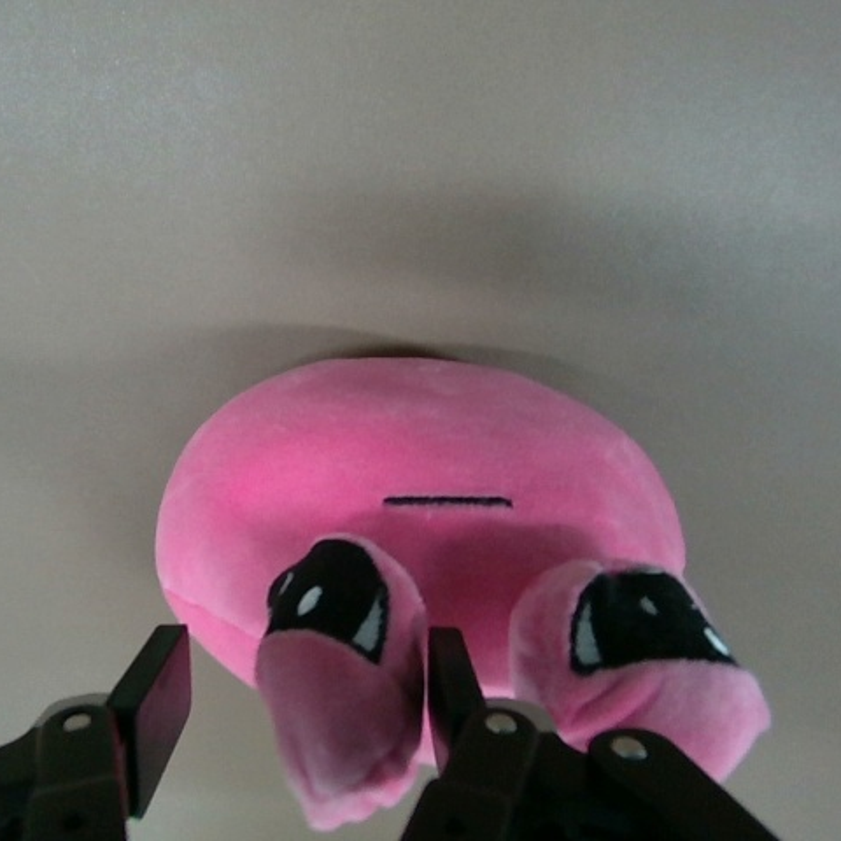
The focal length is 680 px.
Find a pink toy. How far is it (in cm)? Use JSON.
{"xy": [361, 503], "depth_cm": 19.7}
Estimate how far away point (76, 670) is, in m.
0.355
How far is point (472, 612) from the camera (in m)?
0.185
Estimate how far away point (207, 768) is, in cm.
38.4
